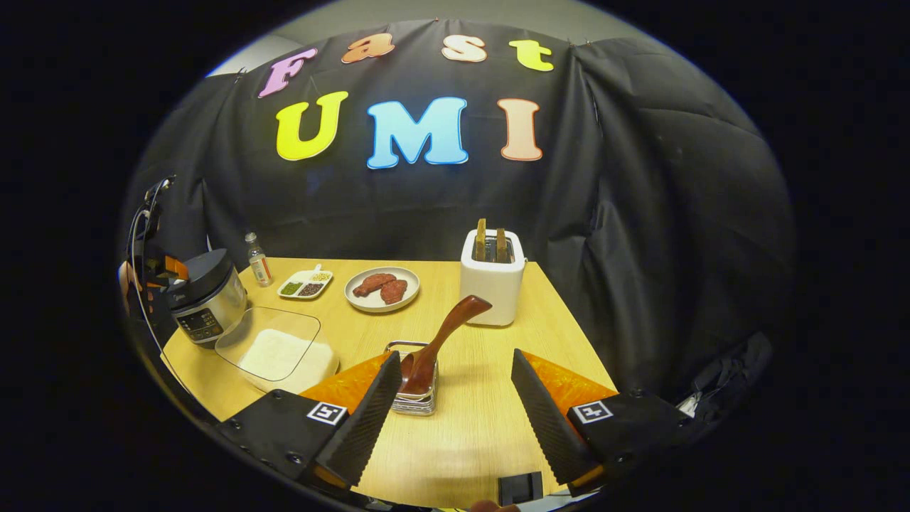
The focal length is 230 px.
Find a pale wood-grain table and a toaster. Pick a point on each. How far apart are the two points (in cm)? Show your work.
Pale wood-grain table: pixel (490, 427), depth ≈ 24.0 cm
Toaster: pixel (492, 281), depth ≈ 42.0 cm
Difference across the image ≈ 22.4 cm
Depth difference = 42.0 - 24.0 = 18.0 cm
Straight-line distance = sqrt(difference across the image^2 + depth difference^2) = sqrt(22.4^2 + 18.0^2) = 28.7 cm
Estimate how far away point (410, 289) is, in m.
0.579
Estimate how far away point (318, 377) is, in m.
0.272
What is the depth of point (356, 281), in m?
0.600
